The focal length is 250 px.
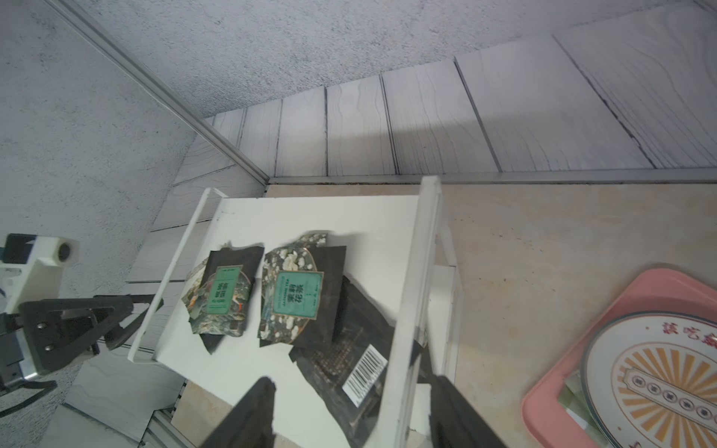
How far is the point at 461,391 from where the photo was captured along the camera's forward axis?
0.423 meters

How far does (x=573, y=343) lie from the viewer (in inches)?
15.14

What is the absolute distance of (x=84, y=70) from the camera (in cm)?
52.0

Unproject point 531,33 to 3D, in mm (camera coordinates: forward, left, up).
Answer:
(340, -241, 259)

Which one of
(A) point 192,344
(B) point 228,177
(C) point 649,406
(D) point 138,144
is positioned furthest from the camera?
(B) point 228,177

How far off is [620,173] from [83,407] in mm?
1188

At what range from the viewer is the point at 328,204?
256 mm

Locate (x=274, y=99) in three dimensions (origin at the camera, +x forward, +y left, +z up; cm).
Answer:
(57.7, 18.2, 29.7)

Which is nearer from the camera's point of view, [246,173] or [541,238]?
[541,238]

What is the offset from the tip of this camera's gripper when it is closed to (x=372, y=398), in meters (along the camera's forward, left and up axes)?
(0.074, -0.012, -0.050)

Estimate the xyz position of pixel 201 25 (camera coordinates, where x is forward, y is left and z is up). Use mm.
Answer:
(456, 275, 360)

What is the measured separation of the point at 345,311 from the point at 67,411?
0.768 m

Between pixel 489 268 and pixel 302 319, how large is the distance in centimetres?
40.1

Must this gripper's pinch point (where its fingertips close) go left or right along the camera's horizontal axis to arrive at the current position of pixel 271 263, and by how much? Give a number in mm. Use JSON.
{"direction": "left", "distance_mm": 81}

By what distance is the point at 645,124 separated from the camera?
1.252 ft

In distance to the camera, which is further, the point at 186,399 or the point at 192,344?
the point at 186,399

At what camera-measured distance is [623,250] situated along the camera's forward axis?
0.401 metres

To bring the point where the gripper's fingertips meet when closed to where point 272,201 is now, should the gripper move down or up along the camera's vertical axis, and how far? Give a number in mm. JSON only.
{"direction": "up", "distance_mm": 92}

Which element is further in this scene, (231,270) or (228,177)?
(228,177)

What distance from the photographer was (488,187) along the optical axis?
53.3 centimetres

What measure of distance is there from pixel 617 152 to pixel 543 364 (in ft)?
1.175

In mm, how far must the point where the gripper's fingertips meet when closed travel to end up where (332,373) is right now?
101

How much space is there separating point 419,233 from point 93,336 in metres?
0.338

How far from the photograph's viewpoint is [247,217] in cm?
30.7

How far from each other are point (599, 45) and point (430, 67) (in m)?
0.213

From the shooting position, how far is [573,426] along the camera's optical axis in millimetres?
350

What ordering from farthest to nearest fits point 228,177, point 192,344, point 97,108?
point 228,177 → point 97,108 → point 192,344
